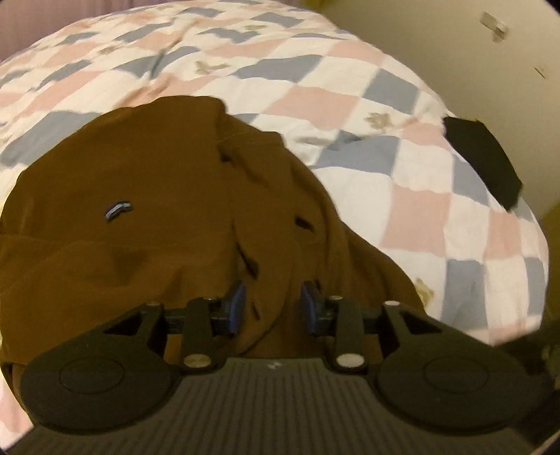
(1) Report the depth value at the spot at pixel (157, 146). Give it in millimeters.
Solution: About 306 millimeters.
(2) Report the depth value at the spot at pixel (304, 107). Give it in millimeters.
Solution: About 436 millimeters.
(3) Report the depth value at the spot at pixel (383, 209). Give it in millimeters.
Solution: About 330 millimeters.
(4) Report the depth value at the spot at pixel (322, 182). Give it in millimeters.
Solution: About 335 millimeters.
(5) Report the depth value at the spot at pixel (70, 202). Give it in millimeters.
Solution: About 240 millimeters.
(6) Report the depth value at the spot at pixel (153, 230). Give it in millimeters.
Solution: About 251 millimeters.
